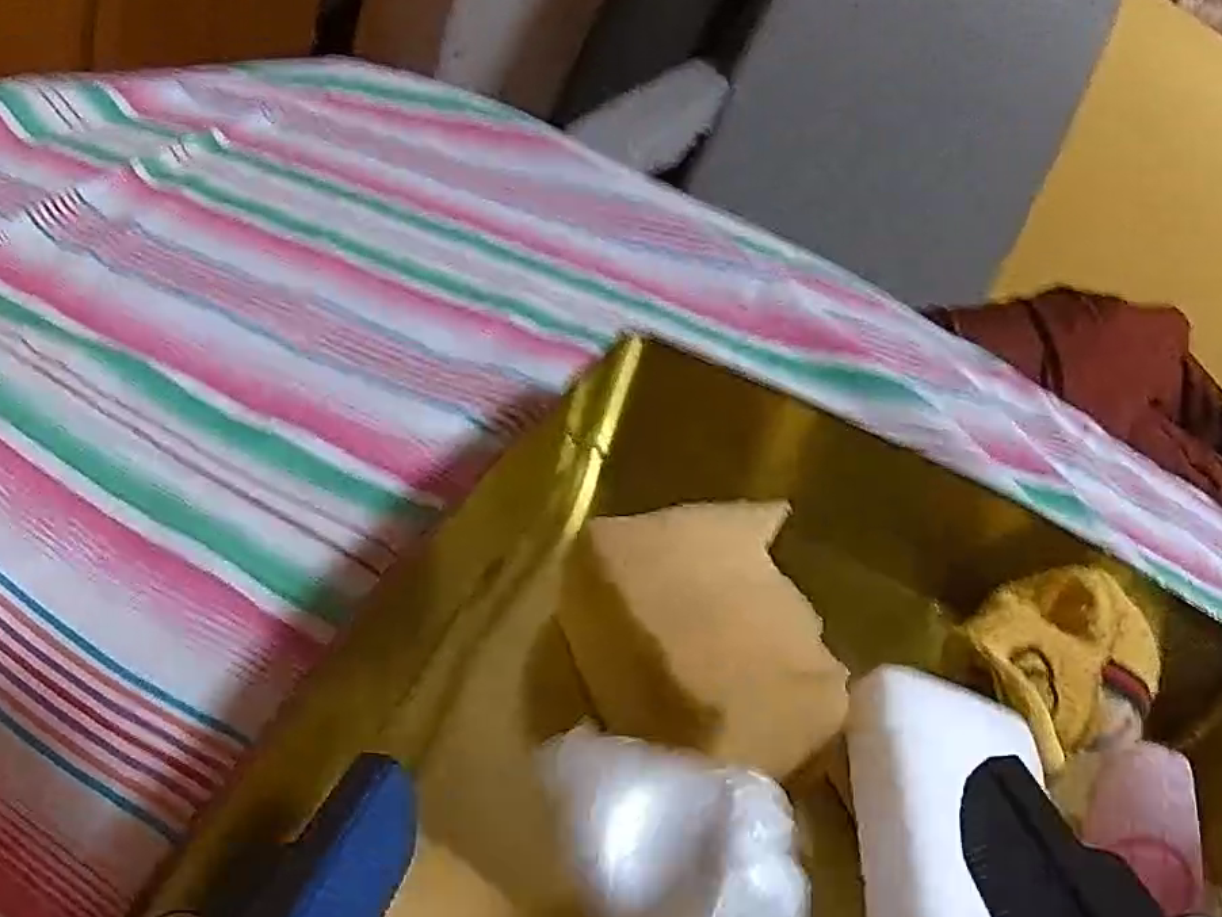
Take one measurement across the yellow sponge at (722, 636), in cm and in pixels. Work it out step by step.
Physical size ≈ 5.7 cm
Edges: (585, 685), (810, 605)
Size in the image = √((810 − 585)² + (685 − 605)²) = 239 px
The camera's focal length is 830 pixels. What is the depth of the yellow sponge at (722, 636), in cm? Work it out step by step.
Distance = focal length × physical size ÷ size in the image = 830 × 5.7 ÷ 239 = 19.8 cm
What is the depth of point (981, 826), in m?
0.105
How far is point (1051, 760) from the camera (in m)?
0.221
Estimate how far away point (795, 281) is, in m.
0.437
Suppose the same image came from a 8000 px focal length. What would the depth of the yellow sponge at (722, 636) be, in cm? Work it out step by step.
Distance = focal length × physical size ÷ size in the image = 8000 × 5.7 ÷ 239 = 190.8 cm
